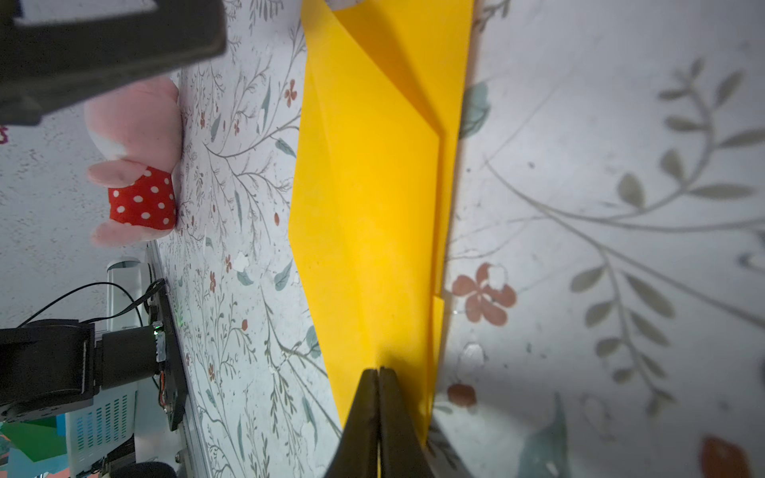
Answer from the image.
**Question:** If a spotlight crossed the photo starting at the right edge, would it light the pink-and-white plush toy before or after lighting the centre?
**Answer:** after

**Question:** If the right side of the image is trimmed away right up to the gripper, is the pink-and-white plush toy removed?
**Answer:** no

